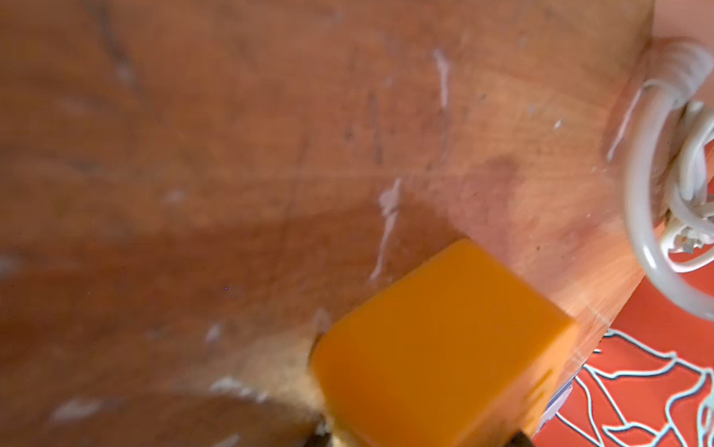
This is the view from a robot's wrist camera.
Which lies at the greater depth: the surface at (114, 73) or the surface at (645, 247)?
the surface at (645, 247)
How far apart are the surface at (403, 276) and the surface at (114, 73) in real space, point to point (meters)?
0.053 m
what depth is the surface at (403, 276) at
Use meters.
0.074 m
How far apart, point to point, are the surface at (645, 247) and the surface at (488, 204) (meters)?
0.067 m
